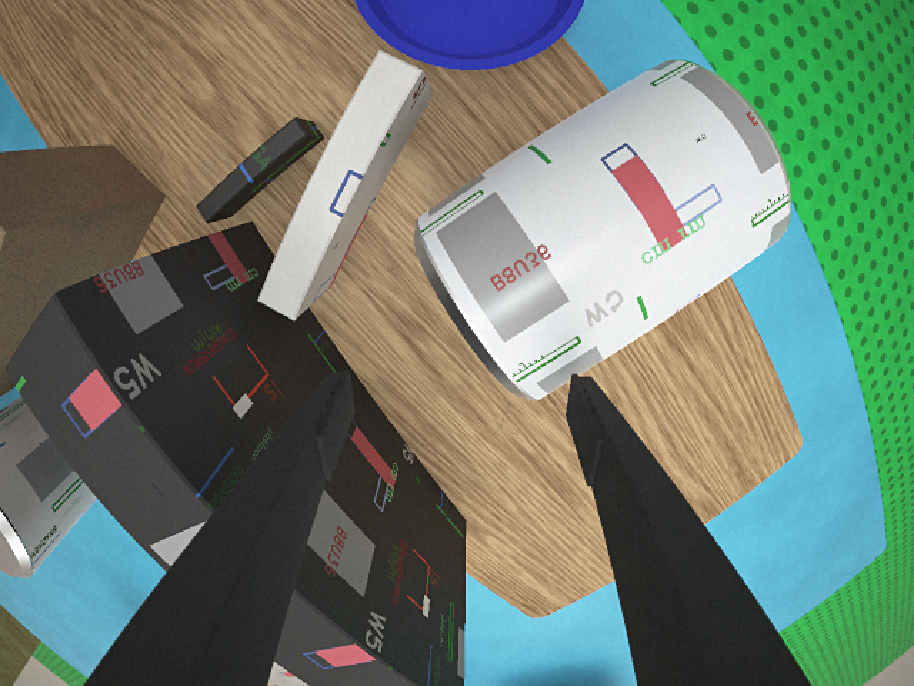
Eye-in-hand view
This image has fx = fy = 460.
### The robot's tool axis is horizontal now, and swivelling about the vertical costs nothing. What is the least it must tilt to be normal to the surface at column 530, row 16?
90 degrees

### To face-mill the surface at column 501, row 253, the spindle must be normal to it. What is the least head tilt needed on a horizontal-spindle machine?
63 degrees

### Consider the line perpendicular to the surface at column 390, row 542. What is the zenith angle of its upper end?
90 degrees

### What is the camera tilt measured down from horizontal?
69 degrees

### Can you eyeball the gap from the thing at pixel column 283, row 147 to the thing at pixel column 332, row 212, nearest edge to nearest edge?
1.6 cm

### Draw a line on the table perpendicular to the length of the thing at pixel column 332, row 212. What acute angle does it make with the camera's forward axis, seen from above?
60 degrees

